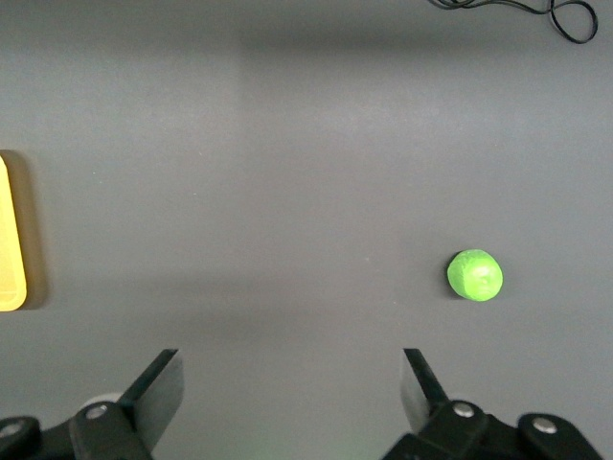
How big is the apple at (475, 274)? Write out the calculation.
Actual span ≈ 7.9 cm
Edge pixels: (475, 249), (475, 301)
Span in the image = 301 - 249 = 52 px
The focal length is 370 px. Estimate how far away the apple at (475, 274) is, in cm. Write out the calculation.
Depth = focal length × actual span / span in the image = 370 × 7.9 / 52 = 56.2 cm
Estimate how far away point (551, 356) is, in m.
0.610
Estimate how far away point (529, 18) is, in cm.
52.9
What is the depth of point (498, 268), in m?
0.533
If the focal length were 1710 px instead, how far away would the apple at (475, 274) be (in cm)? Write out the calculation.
Depth = focal length × actual span / span in the image = 1710 × 7.9 / 52 = 259.8 cm
